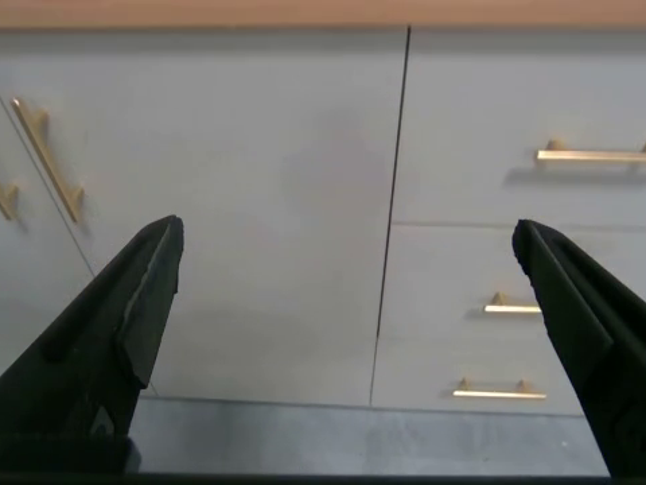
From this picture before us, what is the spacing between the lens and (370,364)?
2.204ft

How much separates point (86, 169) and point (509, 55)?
1.327 ft

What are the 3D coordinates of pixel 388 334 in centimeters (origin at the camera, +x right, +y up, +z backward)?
(9.1, -12.8, -61.3)

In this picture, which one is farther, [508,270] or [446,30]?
[508,270]

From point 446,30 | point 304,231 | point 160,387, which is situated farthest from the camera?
point 160,387

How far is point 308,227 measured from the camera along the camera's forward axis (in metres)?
0.484

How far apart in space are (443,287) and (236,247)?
0.835 feet

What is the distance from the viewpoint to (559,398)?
722mm

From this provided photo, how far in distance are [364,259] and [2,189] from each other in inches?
15.66

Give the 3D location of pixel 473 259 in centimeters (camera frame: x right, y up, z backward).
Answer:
(17.3, -1.9, -50.8)

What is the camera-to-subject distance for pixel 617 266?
0.508 m

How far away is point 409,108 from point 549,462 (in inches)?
27.94

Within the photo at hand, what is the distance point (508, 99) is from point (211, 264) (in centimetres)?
36.4

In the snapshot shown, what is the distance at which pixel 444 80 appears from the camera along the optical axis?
365 mm

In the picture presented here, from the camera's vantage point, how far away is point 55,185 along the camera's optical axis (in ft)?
1.460

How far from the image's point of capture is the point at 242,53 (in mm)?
355

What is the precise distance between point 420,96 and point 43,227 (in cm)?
43.7

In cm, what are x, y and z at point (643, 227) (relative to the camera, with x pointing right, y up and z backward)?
(34.1, 1.6, -46.8)

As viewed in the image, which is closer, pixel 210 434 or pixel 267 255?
pixel 267 255

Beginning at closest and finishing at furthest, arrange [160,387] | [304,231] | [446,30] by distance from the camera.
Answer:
[446,30] < [304,231] < [160,387]

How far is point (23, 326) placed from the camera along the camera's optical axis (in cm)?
65.6

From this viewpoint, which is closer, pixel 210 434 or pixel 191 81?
pixel 191 81

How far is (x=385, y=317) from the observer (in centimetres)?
58.7
